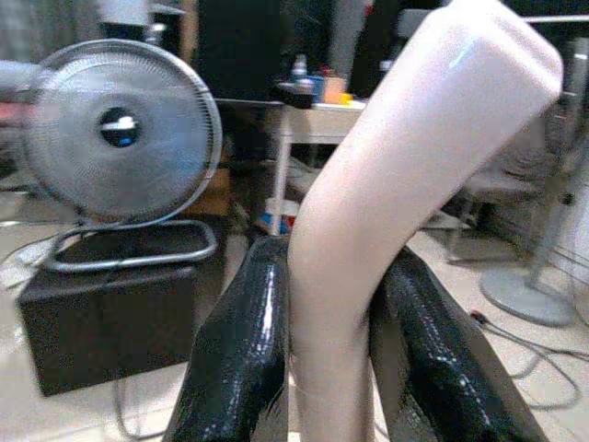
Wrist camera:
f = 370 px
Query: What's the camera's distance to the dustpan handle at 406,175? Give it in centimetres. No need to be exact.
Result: 7
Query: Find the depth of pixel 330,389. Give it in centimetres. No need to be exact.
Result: 9
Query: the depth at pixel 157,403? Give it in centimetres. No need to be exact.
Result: 89
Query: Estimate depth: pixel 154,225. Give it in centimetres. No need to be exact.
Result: 106
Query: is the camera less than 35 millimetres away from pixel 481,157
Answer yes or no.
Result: no
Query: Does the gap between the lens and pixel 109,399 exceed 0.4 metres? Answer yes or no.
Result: yes
